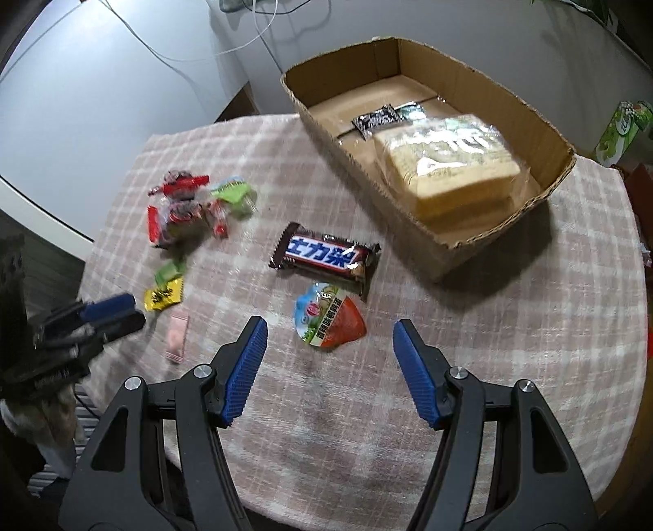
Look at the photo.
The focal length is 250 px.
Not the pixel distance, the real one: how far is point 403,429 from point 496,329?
The actual distance between point 403,429 and point 496,329 is close to 95 mm.
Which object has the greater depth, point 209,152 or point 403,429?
Between point 209,152 and point 403,429, the object deeper in the scene is point 209,152.
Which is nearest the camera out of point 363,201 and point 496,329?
Between point 363,201 and point 496,329, the lens is nearest to point 496,329.
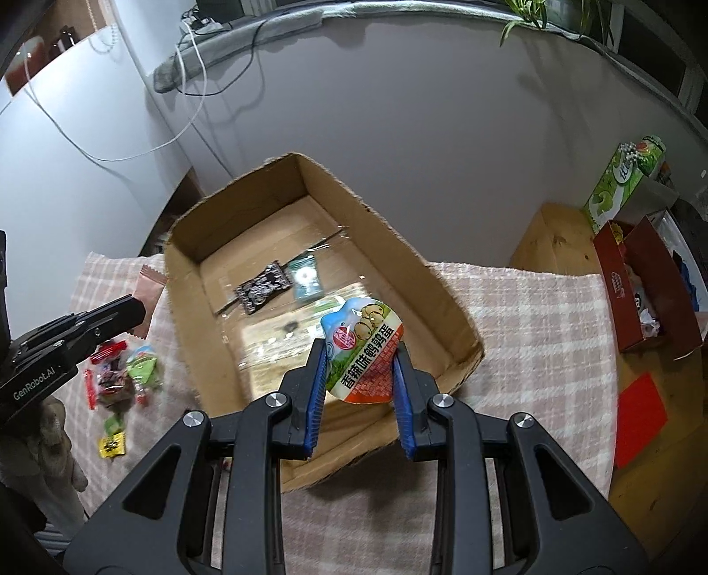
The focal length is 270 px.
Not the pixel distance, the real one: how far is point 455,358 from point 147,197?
The actual distance between point 455,358 and point 147,197 is close to 707 mm.
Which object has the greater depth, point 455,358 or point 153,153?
Between point 455,358 and point 153,153, the object deeper in the scene is point 153,153.
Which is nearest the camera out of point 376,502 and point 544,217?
Between point 376,502 and point 544,217, the lens is nearest to point 376,502.
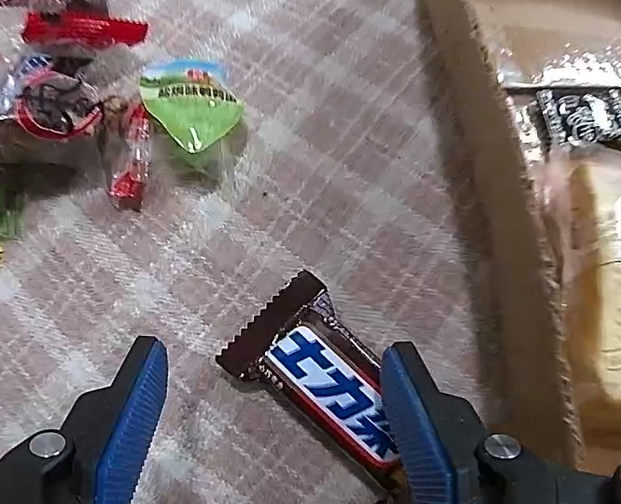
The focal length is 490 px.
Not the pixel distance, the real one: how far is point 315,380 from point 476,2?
The actual distance between point 315,380 and point 476,2 is close to 180 mm.
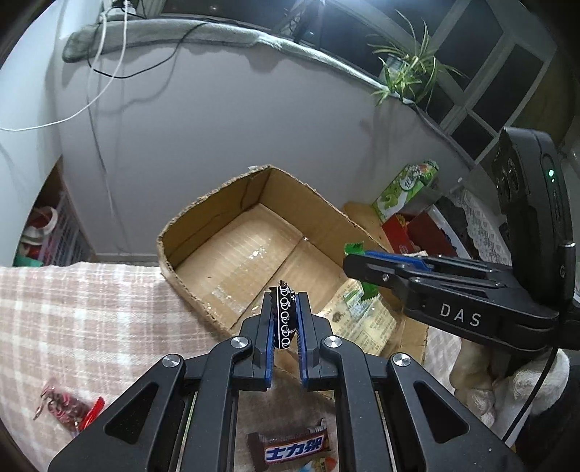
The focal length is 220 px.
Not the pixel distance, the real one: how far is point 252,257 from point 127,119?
The actual distance between point 252,257 and point 127,119 is close to 451 mm.
